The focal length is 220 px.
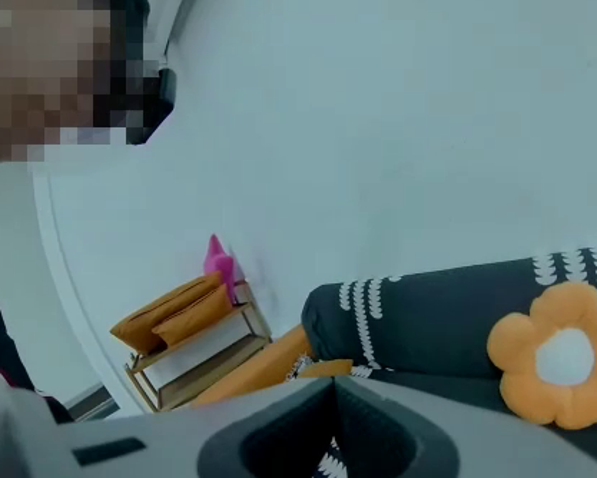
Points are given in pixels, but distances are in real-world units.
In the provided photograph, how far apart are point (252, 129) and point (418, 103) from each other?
71.7 centimetres

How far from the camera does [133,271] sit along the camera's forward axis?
1.053 m

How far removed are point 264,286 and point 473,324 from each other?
1100mm

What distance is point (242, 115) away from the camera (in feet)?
3.190

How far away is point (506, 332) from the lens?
0.281 meters

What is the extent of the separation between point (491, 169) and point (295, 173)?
0.632 meters

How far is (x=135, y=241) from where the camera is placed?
108.9 centimetres

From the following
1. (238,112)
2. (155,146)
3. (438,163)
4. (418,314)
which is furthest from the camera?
(155,146)

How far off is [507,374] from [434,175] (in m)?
0.485

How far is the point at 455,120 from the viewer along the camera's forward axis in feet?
1.262

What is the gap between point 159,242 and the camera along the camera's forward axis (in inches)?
45.63

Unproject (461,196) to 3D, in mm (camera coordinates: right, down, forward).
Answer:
(373, -112, 419)

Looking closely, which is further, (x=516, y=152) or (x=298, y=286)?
(x=298, y=286)

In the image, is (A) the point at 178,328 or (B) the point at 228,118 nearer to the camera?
(A) the point at 178,328

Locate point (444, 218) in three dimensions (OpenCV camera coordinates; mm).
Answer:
(356, -62, 462)

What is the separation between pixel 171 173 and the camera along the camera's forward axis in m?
1.270

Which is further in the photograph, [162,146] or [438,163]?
[162,146]

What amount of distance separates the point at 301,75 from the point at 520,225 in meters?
0.778

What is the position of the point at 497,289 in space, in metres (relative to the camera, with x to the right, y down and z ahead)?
(0.432, 0.099, 0.344)

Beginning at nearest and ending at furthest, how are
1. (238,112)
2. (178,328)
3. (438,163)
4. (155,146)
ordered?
(438,163), (178,328), (238,112), (155,146)

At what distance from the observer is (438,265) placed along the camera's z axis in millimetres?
499

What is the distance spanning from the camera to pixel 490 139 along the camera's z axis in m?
0.339

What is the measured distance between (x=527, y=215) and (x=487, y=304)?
0.219 meters
